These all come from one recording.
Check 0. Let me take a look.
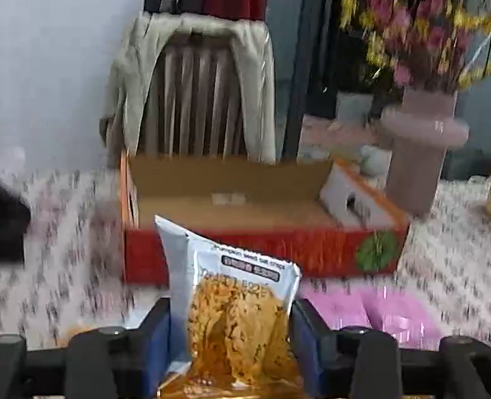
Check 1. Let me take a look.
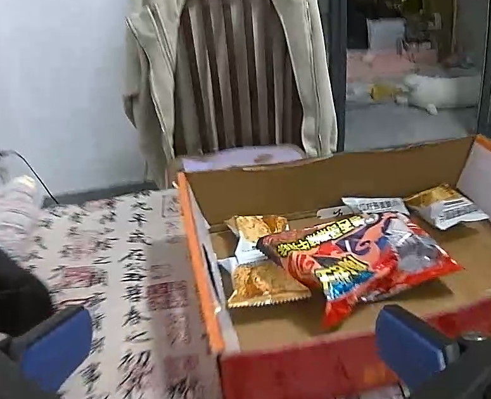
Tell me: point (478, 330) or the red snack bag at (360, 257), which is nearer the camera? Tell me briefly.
Point (478, 330), I think.
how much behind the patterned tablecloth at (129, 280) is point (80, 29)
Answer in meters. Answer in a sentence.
Point (80, 29) is 1.1 m farther back.
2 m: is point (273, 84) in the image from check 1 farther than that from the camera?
Nope
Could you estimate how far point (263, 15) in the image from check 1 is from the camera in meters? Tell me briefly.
Approximately 1.2 m.
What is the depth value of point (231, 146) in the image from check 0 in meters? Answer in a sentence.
It's about 1.5 m away.
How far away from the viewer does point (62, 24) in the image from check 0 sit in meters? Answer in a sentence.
The camera is 1.7 m from point (62, 24) in the image from check 0.
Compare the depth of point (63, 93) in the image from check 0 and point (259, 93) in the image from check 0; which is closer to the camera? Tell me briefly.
Going with point (259, 93) in the image from check 0.
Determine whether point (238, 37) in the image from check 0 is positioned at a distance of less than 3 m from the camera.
Yep
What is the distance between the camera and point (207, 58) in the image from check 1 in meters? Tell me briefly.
Estimated at 1.2 m.
